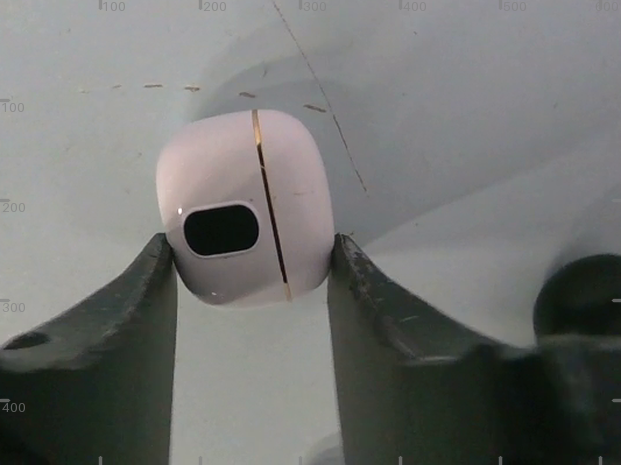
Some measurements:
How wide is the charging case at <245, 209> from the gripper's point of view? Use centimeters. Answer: 4.3 centimeters
